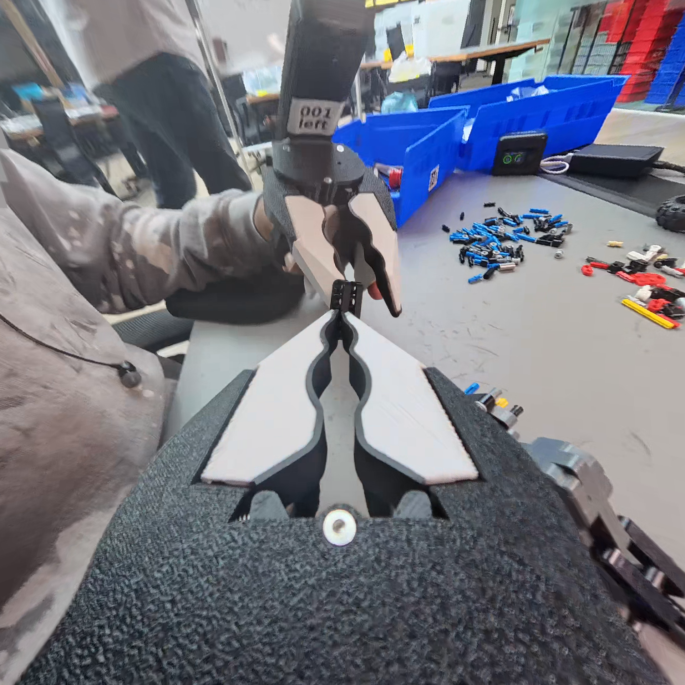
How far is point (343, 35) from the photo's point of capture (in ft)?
0.53

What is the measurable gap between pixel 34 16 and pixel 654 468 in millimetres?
6759

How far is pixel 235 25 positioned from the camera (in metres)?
1.71

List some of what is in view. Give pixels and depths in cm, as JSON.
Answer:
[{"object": "tyre", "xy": [673, 215], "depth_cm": 32.2}]

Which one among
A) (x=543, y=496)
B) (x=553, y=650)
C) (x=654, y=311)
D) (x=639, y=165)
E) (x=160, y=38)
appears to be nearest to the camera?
(x=553, y=650)

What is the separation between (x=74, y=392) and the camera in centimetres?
18.1

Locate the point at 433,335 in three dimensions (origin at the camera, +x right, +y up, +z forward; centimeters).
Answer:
(8.6, 0.7, 27.0)

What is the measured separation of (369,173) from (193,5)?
93.26 inches

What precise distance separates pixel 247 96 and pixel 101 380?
2925 millimetres

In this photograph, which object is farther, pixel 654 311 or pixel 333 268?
pixel 654 311

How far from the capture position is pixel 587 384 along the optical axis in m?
0.21

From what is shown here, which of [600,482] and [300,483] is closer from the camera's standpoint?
[300,483]

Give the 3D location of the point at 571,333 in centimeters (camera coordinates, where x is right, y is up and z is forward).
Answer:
(19.7, 0.8, 24.8)

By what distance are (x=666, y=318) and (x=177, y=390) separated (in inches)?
16.83

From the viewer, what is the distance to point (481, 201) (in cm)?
46.8

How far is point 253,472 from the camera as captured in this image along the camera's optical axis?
0.212 ft

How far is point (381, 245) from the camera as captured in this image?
0.656ft

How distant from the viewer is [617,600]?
12.7 centimetres
